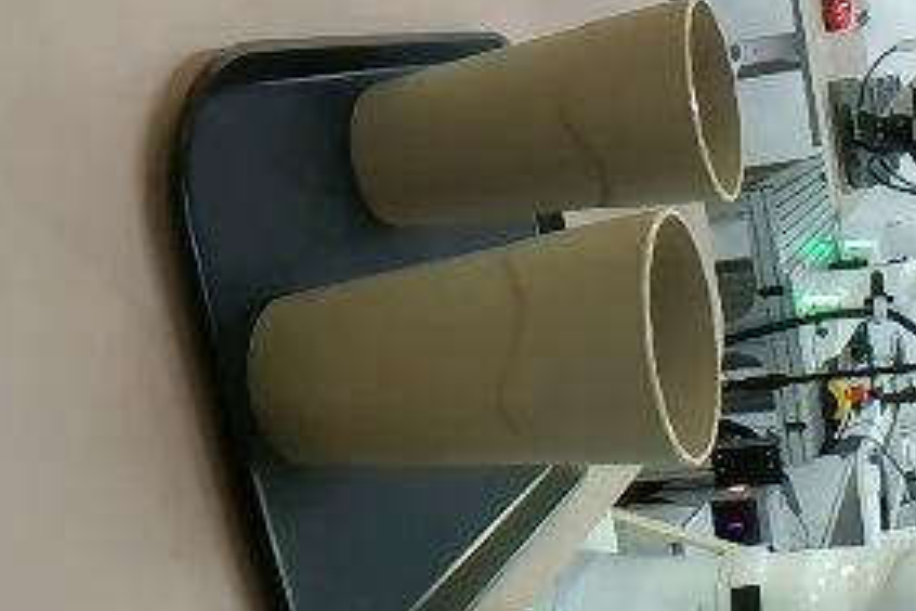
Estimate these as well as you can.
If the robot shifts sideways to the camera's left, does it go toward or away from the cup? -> away from
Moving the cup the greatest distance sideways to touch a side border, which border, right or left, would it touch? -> left
